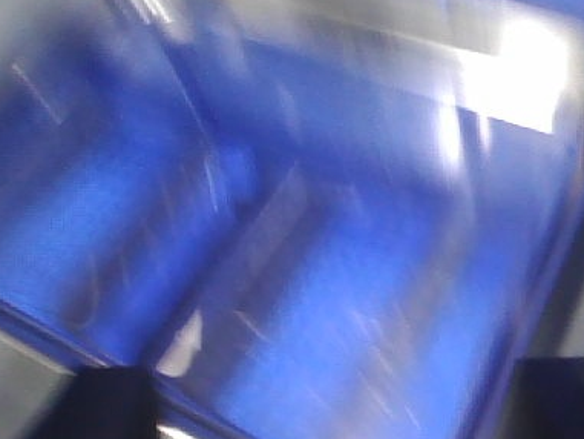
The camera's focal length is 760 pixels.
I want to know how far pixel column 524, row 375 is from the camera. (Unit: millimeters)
116 millimeters
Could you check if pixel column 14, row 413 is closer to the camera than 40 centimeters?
yes
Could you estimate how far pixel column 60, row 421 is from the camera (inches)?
4.1 inches
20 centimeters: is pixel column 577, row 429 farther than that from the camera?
no
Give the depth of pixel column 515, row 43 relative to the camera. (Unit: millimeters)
284 millimeters
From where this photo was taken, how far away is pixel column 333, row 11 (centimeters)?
31.3 centimeters
